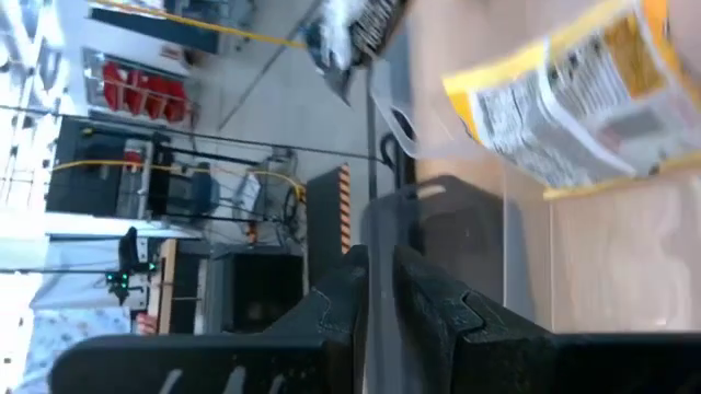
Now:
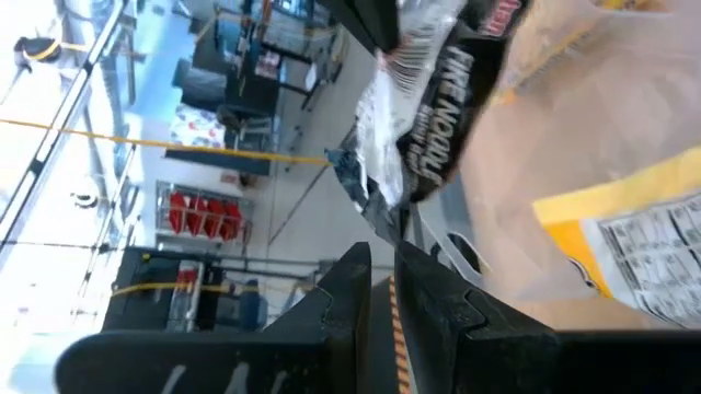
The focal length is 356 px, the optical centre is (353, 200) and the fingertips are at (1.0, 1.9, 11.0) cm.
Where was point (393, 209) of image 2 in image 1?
[343, 73]
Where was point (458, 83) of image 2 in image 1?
out of view
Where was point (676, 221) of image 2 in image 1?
[514, 93]
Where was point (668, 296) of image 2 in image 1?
[506, 140]
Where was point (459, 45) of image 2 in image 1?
out of view
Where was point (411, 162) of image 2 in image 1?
[357, 41]
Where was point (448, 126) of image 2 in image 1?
[383, 20]
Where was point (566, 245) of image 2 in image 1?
[458, 108]
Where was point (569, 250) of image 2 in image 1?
[459, 111]
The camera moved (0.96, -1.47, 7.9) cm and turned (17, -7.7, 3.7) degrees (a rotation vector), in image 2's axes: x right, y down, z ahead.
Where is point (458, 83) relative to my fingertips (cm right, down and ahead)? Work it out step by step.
Same point in image 1: out of view, so can't triangulate
Estimated depth: about 12.7 cm
Right of the camera = (x - centre x) * depth / focal length = (458 - 353) * 12.7 / 356 = 3.7 cm
Down from the camera = (y - centre y) * depth / focal length = (83 - 200) * 12.7 / 356 = -4.2 cm
From the fingertips = (right, down, depth) - fingertips = (3.7, -4.2, 12.7) - (1.0, 1.9, 11.0) = (2.7, -6.1, 1.7) cm
Between the fingers? no
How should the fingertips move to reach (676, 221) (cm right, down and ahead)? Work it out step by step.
Same point in image 1: (514, 93)
Lens distortion: small
Without the rotation = (514, 93) rotated by (-17, 7.7, -3.7) degrees = (562, 186)
Parallax in x = 562 - 676 = -114 px
Pixels from centre = 562 - 353 = 209 px
Depth = (focal length * move right - pixels from centre * move ahead) / parallax = (356 * 0.96 - 209 * 7.9) / (-114) = (341.76 - 1651.1) / (-114) = -1309.34 / (-114) = 11.5 cm
Right of the camera: about 10.6 cm
Down from the camera: about 0.7 cm
From the fingertips = (right, down, depth) - fingertips = (10.6, 0.7, 11.5) - (1.0, 1.9, 11.0) = (9.6, -1.2, 0.5) cm
Between the fingers? no
